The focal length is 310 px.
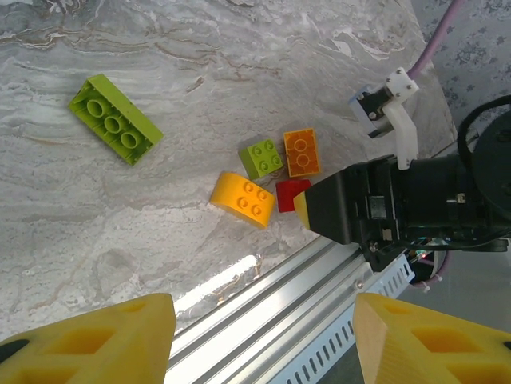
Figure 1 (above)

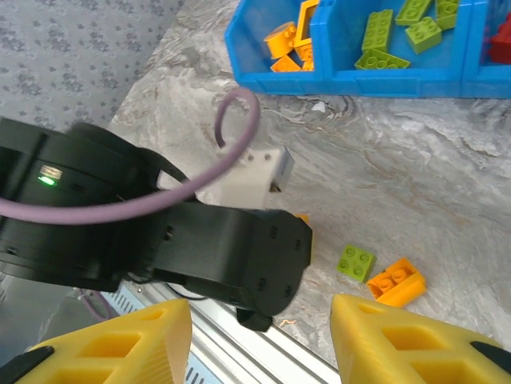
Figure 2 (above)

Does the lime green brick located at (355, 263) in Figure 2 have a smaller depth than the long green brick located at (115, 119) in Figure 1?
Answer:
No.
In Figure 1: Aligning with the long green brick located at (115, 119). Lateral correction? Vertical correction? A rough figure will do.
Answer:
110 millimeters to the left / 21 millimeters up.
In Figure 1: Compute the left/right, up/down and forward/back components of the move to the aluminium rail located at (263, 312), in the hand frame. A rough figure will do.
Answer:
1 millimeter to the right / 167 millimeters down / 158 millimeters forward.
